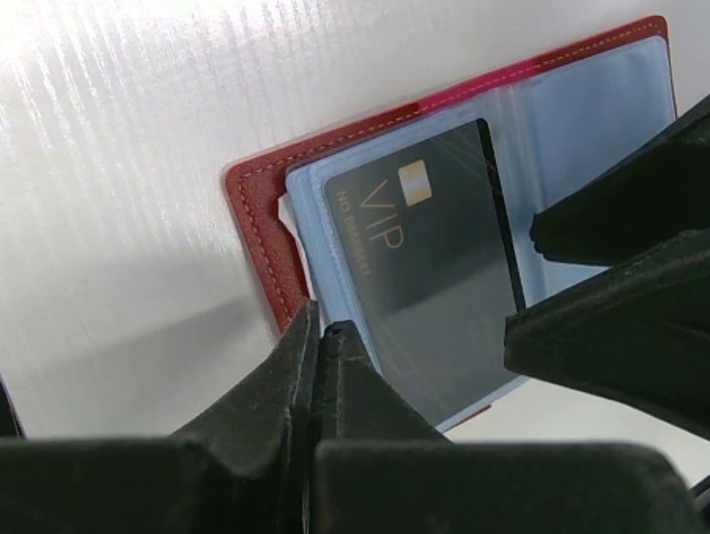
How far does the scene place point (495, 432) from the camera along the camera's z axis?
21.9 centimetres

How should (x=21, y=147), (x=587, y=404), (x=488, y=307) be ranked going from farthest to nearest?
(x=587, y=404), (x=488, y=307), (x=21, y=147)

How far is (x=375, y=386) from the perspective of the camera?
99 millimetres

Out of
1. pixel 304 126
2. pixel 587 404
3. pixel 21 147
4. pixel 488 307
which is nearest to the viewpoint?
pixel 21 147

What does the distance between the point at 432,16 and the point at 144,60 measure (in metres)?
0.080

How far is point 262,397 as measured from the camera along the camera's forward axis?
95 millimetres

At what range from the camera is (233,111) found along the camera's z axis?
155 millimetres

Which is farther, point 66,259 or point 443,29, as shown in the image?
point 443,29

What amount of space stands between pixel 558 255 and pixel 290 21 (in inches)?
4.12

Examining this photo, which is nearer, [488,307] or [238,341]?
[238,341]

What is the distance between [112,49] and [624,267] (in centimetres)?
12.4

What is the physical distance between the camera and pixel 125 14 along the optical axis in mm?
139

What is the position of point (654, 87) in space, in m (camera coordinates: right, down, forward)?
(0.102, -0.061, 0.208)

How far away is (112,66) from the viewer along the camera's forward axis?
14.1cm

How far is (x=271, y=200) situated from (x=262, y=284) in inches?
0.91

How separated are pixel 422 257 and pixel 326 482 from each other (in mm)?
149

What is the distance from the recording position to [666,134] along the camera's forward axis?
0.160m

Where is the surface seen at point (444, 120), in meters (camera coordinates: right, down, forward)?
(0.026, -0.042, 0.174)

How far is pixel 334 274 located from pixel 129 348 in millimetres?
56

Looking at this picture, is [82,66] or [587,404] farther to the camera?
[587,404]

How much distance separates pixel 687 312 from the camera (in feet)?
0.399

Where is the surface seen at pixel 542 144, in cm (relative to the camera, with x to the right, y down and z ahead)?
(5.8, -3.8, 19.1)

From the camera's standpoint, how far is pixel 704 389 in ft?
0.426
